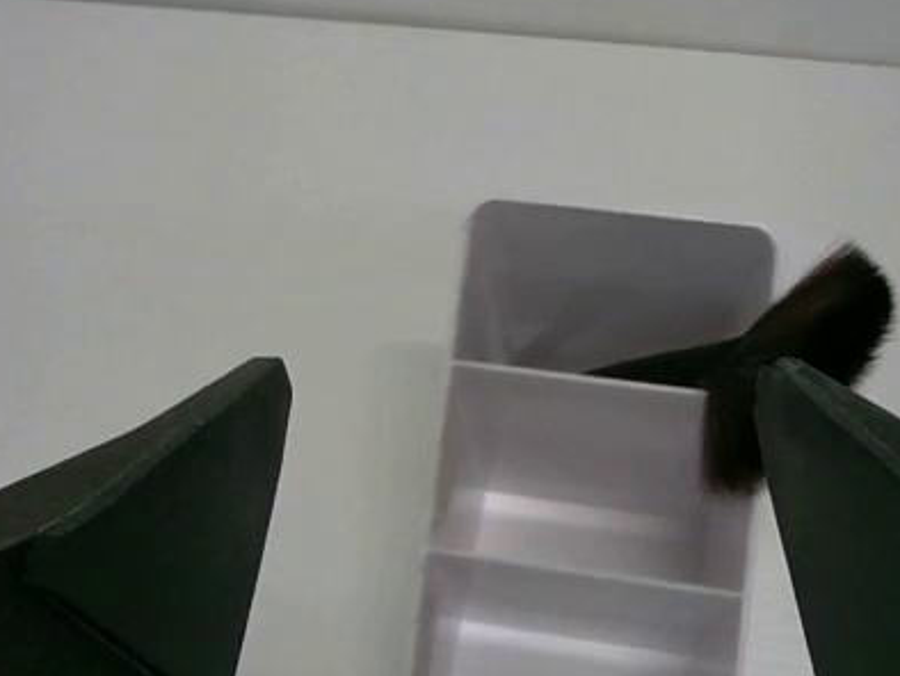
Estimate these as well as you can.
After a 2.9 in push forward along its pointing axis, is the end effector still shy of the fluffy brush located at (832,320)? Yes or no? no
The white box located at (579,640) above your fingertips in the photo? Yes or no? No.
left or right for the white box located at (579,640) Confirmed: right.
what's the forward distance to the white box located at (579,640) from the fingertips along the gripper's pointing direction Roughly 2.5 cm.
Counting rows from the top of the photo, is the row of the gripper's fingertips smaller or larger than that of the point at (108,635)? The row number is smaller for the gripper's fingertips.
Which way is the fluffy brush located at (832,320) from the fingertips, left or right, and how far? It comes to 8.0 cm to the right.
